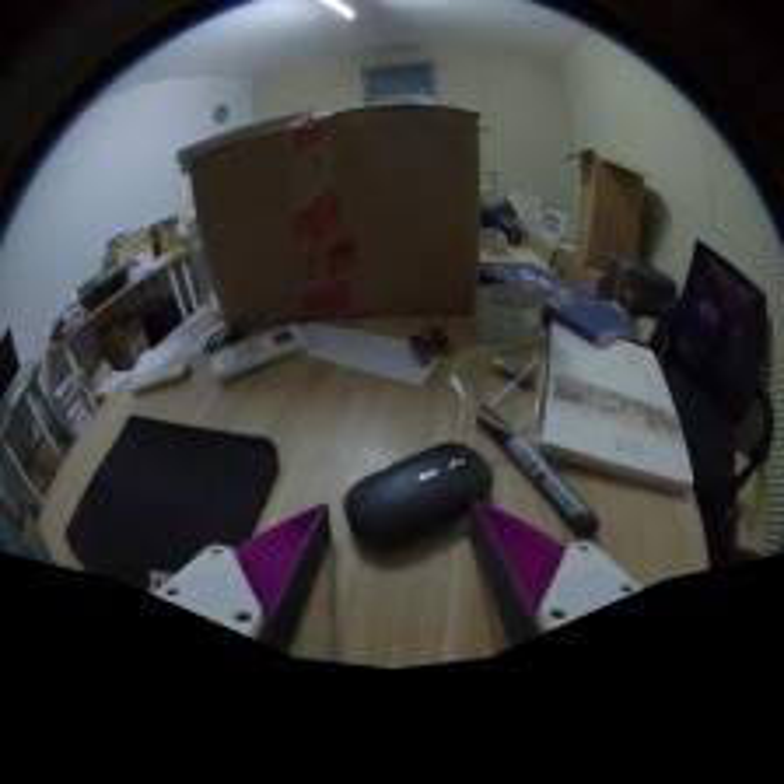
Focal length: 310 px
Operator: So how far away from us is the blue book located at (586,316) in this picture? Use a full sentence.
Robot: Relative to the camera, the blue book located at (586,316) sits at a depth of 36.4 cm.
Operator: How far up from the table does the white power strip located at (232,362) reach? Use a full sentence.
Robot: As it sits, the white power strip located at (232,362) is 2.0 cm tall.
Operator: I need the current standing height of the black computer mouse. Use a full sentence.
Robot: As it sits, the black computer mouse is 4.0 cm tall.
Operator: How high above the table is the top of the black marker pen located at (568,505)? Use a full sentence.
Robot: The top of the black marker pen located at (568,505) is 1.6 cm above the table.
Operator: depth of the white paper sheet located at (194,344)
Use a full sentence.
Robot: The z-distance from the camera to the white paper sheet located at (194,344) is 44.1 cm.
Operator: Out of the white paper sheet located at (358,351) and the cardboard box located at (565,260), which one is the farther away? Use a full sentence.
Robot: Measured from the camera, the farther of the white paper sheet located at (358,351) and the cardboard box located at (565,260) is the cardboard box.
